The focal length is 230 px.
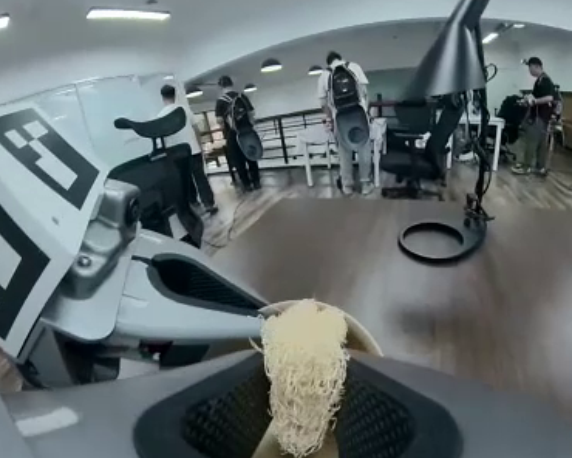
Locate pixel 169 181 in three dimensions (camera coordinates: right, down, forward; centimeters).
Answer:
(-65.0, -26.3, 123.6)

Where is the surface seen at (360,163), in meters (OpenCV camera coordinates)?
(0.804, -0.719, 2.410)

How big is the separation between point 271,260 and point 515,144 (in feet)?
15.395

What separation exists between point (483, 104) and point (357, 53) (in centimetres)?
428.3

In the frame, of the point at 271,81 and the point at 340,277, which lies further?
the point at 271,81

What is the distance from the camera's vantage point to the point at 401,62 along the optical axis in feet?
10.572

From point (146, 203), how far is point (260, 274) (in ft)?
3.503

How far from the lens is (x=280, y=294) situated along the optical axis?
0.381 metres

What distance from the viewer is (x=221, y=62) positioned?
12.077 feet

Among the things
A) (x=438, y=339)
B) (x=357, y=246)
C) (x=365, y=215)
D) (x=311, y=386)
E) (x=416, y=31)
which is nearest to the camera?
(x=311, y=386)

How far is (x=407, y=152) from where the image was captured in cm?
210.6

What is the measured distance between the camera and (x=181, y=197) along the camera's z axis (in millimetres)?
1351

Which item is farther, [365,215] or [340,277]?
[365,215]

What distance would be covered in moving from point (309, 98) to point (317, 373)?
4.851 metres

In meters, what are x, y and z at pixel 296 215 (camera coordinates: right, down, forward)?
(0.028, -0.037, 0.651)

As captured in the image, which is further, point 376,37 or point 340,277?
point 376,37

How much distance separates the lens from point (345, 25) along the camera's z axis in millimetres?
2633

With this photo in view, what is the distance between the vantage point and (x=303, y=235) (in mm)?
543

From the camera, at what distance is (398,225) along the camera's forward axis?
1.651 ft

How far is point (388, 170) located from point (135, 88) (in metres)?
4.322

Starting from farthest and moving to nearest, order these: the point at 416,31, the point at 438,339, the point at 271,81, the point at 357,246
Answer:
the point at 271,81 → the point at 416,31 → the point at 357,246 → the point at 438,339

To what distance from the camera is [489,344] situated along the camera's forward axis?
209 mm

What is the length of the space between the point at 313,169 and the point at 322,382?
4.014 m
